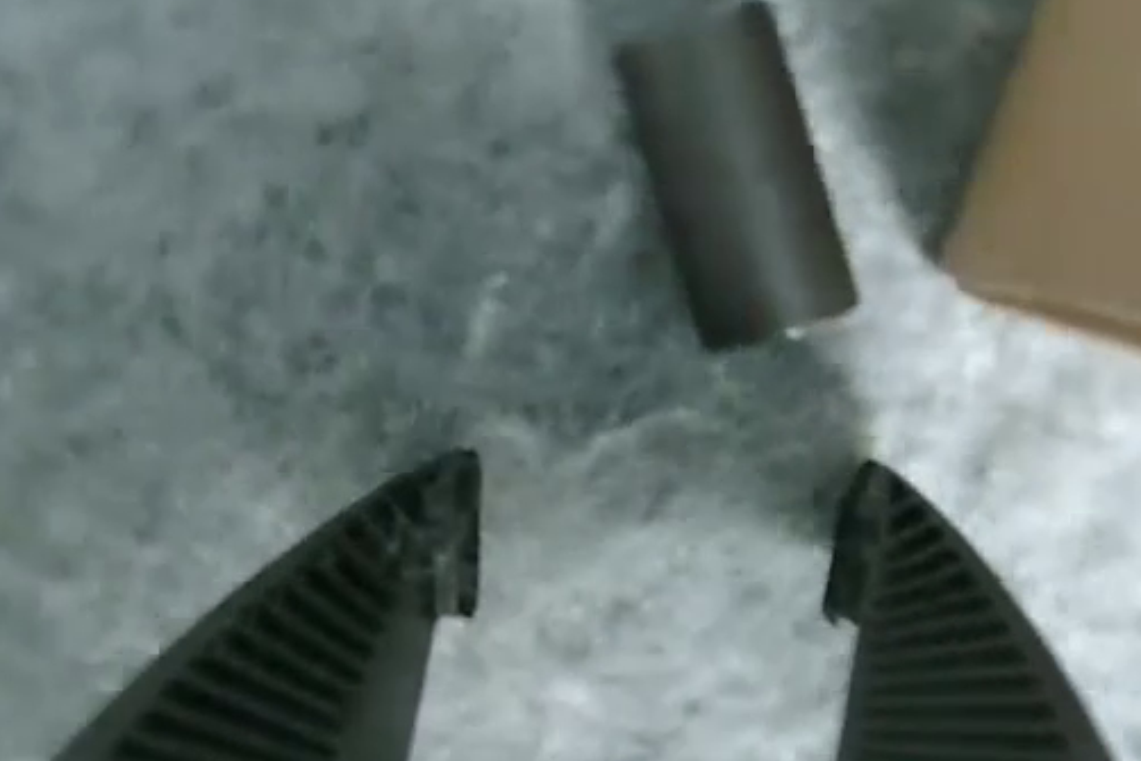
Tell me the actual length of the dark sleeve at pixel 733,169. ~0.033 meters.
